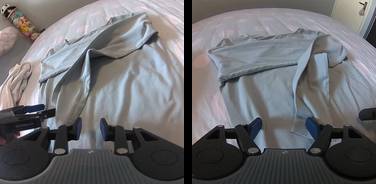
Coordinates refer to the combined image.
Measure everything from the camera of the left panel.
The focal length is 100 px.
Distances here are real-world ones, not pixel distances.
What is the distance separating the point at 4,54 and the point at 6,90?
1456 mm

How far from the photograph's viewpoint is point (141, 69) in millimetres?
201

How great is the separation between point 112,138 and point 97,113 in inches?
4.31

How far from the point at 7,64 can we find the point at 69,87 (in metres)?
1.76

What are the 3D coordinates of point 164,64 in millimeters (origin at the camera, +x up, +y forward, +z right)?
(56, 174, 148)

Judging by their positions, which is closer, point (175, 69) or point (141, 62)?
point (175, 69)

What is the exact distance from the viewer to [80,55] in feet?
0.83

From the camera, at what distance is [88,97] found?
23.0cm

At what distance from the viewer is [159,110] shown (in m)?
0.15

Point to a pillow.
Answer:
(1, 45)

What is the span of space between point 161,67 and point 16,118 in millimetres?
297

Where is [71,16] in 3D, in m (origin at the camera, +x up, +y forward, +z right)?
(0.668, 0.749, -0.180)

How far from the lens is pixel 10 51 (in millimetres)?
1344

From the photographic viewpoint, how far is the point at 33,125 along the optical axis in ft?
0.53

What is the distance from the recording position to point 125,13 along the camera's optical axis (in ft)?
1.19

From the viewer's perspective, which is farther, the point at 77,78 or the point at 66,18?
the point at 66,18

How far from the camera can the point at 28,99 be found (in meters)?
0.37

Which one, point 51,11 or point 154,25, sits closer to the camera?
point 154,25
